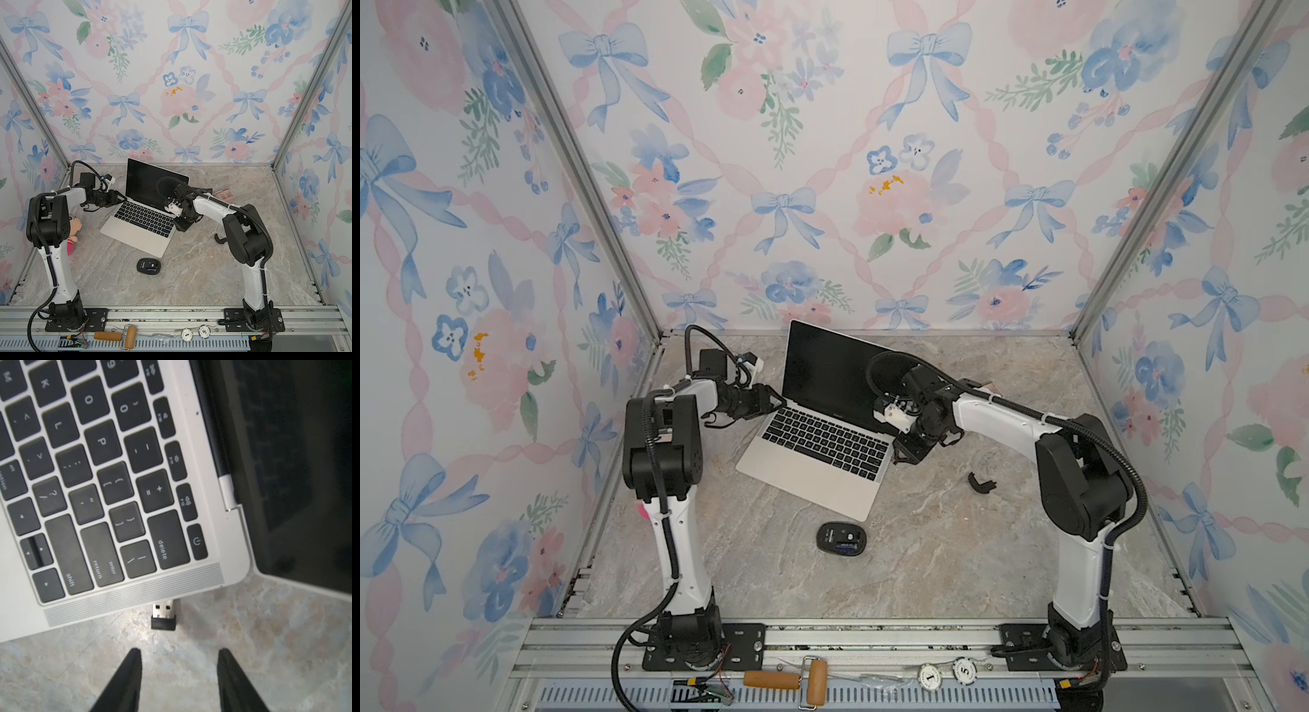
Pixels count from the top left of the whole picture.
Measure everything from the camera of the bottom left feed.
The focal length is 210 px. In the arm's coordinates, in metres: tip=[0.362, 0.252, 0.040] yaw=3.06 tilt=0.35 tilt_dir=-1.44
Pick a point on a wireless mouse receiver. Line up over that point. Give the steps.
Wireless mouse receiver: pixel (164, 615)
Going straight down, the gripper lands at: (186, 627)
Error right in the image ~ -0.013 m
Error up in the image ~ 0.009 m
Image right, in the arm's axes = (cos(yaw), sin(yaw)) = (cos(3.06), sin(3.06)) = (-0.997, 0.082)
Image up, in the arm's axes = (-sin(yaw), cos(yaw)) = (-0.082, -0.997)
Move = error right * image right + error up * image up = -0.013 * (-0.997, 0.082) + 0.009 * (-0.082, -0.997) = (0.012, -0.010) m
Target = tip + move = (0.362, 0.252) + (0.012, -0.010) = (0.374, 0.242) m
Distance to move = sqrt(0.012**2 + (-0.010)**2) = 0.016 m
Lined up before the move (within 0.02 m)? 0.016 < 0.02, so yes
